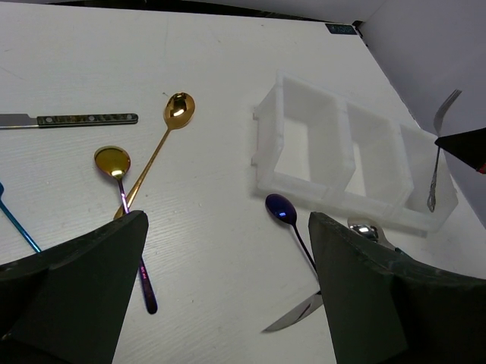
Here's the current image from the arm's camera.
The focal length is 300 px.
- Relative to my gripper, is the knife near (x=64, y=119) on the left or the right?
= left
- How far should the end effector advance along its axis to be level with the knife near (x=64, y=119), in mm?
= 208
